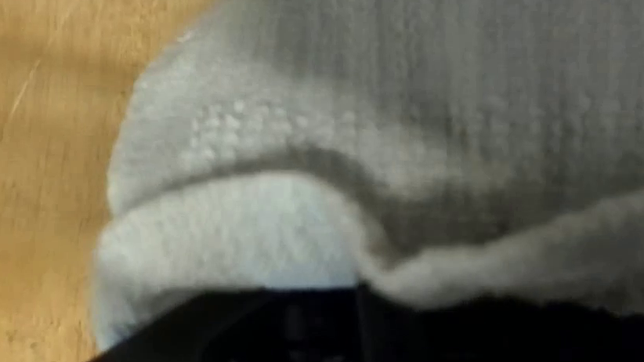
How far does point x=211, y=0 sit from point x=34, y=14 in cm? Leave out the unit.
Answer: 7.1
In terms of depth, which comes first from the camera: point x=347, y=253 or point x=34, y=14?
Answer: point x=347, y=253
Ranking point x=484, y=284 and point x=16, y=348 by distance from the camera, which comes out farther?
Answer: point x=16, y=348
I want to know how far point x=23, y=356 is from the camera. (Unit: cm) Leave out the unit.
Answer: 26.8
how about point x=16, y=60, is it farther than 50 cm from the camera
Answer: no
How far does point x=211, y=0 lie from the point of view of this shot in cm? Leave out the unit.
Answer: 22.1
What's the distance between point x=484, y=284 and point x=16, y=60 in cm? Leave out the unit.
Answer: 20.3
